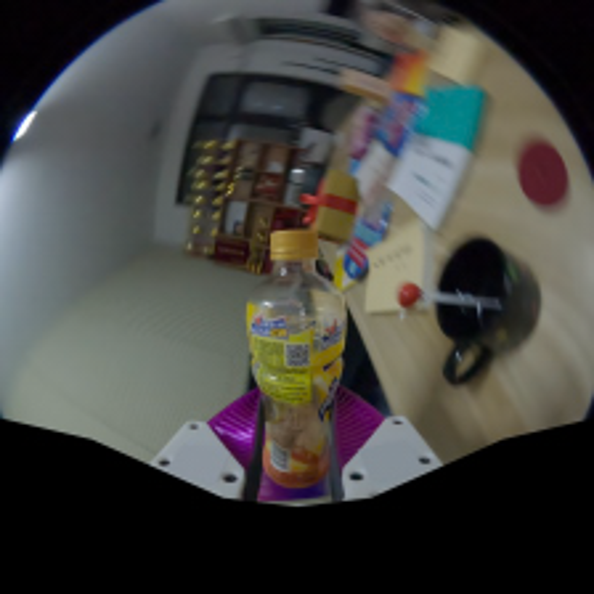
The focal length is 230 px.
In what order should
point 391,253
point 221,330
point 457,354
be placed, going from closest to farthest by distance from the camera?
point 457,354 → point 391,253 → point 221,330

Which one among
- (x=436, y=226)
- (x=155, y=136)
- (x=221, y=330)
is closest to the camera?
(x=436, y=226)

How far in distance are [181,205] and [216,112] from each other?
62.06 inches

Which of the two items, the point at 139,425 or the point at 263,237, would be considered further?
the point at 263,237

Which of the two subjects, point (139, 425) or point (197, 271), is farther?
point (197, 271)

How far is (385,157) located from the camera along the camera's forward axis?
0.450 meters

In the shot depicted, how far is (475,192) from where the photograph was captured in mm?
200

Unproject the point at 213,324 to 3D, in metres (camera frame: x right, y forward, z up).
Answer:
(-0.790, 2.086, -0.273)

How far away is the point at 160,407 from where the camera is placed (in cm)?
119.5

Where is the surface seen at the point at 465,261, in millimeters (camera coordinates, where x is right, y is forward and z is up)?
(147, 162, 30)

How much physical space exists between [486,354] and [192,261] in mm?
3474

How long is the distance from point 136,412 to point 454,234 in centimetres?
172.4

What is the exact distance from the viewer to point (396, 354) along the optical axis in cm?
34.8

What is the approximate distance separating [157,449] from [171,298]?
5.495 ft

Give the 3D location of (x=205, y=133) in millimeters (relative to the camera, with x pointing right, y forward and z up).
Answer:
(-1366, 2614, 2413)

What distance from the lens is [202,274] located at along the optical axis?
9.411 ft

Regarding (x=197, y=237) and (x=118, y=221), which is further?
(x=197, y=237)

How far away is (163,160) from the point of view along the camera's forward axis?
8.804 ft

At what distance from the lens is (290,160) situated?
2657 mm

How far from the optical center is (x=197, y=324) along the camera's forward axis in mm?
2018

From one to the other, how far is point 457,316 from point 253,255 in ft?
10.272

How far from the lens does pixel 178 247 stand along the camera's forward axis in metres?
3.358

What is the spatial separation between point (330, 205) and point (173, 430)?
145.4cm
